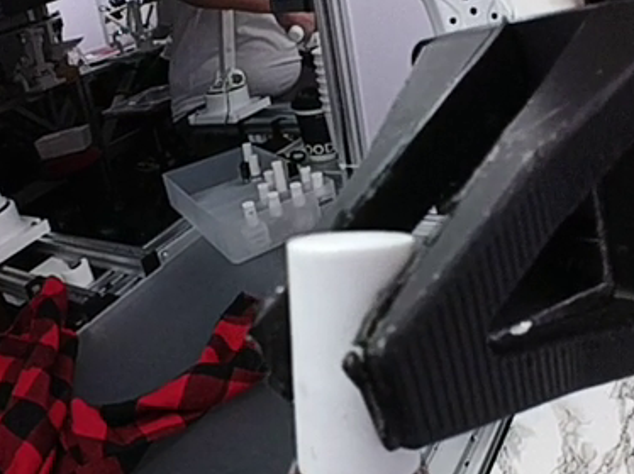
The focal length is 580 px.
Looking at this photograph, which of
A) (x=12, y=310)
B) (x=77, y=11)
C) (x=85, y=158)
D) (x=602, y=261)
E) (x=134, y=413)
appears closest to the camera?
(x=602, y=261)

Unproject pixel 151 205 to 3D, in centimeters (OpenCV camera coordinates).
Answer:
(-81.9, -15.4, 282.7)

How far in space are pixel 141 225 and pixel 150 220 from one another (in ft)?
0.175

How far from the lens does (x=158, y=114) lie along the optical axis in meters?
2.949

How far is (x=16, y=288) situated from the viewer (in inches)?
31.28

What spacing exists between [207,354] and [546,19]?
0.490 meters

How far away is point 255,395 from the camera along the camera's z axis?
529mm

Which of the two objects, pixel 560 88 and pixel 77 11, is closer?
pixel 560 88

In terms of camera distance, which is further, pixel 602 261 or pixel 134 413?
pixel 134 413

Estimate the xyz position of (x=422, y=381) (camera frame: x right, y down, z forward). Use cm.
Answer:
(1.2, 1.6, 6.4)

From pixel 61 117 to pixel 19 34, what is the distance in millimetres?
545

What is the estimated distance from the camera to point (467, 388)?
0.067 meters

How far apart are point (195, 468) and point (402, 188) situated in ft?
1.417

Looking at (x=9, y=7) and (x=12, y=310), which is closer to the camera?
(x=12, y=310)

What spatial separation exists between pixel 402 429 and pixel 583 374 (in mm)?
32

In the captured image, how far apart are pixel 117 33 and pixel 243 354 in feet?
11.867

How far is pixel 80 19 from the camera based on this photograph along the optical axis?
11.314ft

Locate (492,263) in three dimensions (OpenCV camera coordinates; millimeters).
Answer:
(21, 3, 67)

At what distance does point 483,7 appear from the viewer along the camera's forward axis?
0.411 metres

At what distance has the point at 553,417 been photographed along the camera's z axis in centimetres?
43.8

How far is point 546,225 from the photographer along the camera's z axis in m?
0.070

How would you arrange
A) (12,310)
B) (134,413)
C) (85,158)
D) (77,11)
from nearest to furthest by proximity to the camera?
(134,413), (12,310), (85,158), (77,11)

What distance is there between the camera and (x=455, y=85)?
4.04 inches
